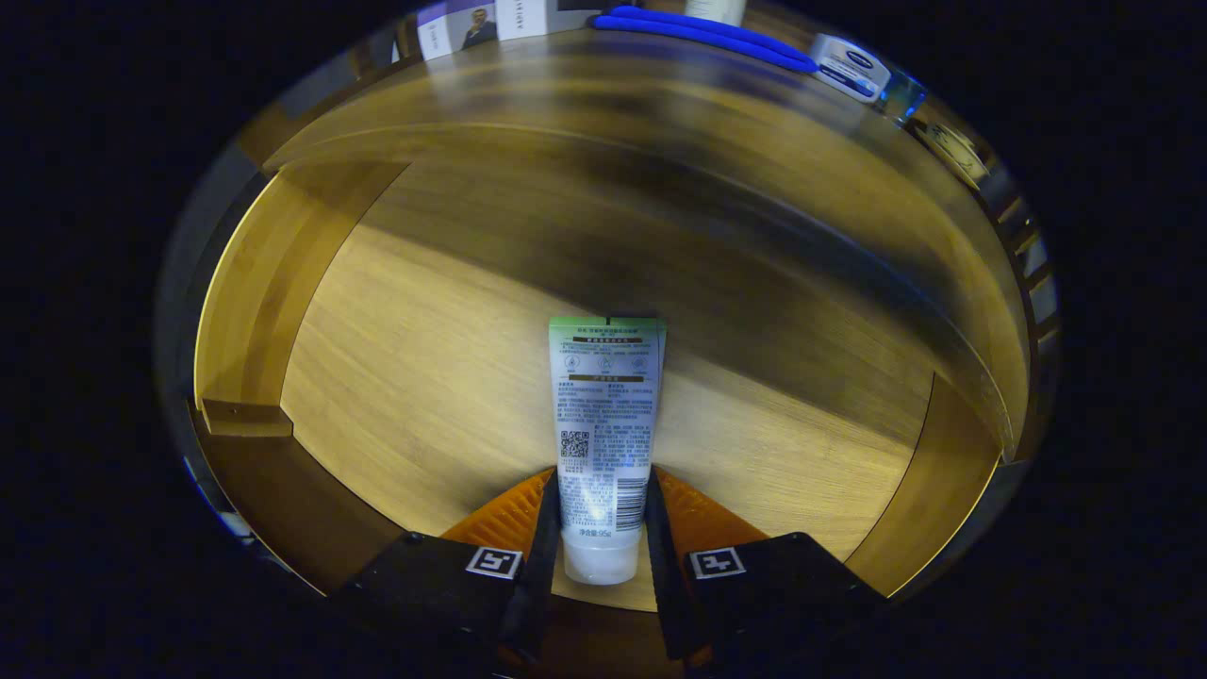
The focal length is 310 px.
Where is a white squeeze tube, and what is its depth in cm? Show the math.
Pixel: (603, 434)
Edge pixels: (557, 451), (652, 451)
Apparent size = 652 − 557 = 95 px
True size ≈ 4.2 cm
Distance = focal length × true size ÷ apparent size = 310 × 4.2 ÷ 95 = 13.7 cm
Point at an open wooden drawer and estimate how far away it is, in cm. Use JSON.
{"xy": [397, 378], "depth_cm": 14.4}
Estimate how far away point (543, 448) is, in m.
0.143
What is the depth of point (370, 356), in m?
0.145
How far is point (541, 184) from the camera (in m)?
0.160
